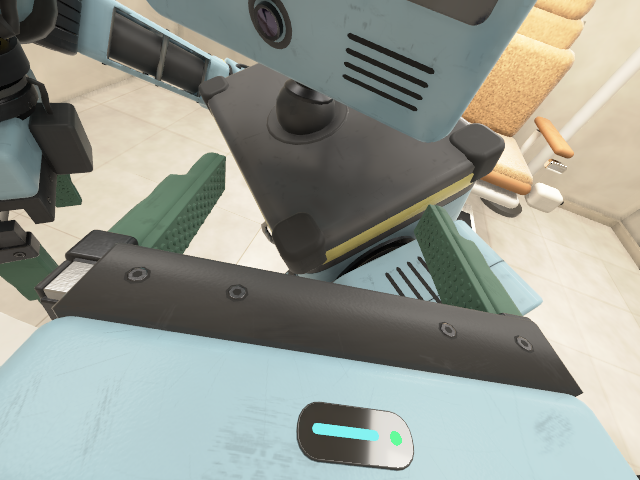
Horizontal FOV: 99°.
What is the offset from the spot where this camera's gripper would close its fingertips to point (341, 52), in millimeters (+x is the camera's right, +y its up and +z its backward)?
(11, 108, -41)

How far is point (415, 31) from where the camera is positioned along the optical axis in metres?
0.157

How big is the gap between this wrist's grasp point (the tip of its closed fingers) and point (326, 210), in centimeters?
10.8

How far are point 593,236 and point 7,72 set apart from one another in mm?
4139

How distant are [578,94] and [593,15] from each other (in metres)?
0.593

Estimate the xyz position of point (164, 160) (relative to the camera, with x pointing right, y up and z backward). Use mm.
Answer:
(-1194, 610, -2084)

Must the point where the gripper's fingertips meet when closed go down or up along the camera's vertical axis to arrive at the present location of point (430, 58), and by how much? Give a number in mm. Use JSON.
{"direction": "up", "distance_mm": 85}

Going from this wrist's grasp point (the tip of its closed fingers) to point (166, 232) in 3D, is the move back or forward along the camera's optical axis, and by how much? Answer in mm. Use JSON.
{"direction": "back", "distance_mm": 62}

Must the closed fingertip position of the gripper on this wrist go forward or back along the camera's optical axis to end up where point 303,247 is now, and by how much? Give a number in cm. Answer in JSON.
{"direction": "forward", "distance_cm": 8.8}

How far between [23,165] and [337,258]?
0.228m

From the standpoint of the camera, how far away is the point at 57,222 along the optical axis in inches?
60.83

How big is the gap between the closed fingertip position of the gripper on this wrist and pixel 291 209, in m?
0.119

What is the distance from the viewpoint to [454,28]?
0.146 metres

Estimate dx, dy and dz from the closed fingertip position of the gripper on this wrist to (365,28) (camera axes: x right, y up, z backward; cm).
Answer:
(2.4, 10.8, -1.9)

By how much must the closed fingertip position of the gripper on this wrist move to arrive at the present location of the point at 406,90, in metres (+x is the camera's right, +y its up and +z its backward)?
(0.056, 0.079, -0.037)

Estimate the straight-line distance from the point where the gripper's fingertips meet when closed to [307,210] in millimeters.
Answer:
112

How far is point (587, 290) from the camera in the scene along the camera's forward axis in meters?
2.285

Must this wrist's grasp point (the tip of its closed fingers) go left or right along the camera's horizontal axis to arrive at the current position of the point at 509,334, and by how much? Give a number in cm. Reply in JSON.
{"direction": "right", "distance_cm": 4.4}

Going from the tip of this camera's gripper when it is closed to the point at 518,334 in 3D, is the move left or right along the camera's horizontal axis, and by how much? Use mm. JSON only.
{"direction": "right", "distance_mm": 47}

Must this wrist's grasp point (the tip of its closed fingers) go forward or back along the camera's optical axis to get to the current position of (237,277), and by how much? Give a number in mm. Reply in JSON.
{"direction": "back", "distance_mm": 88}
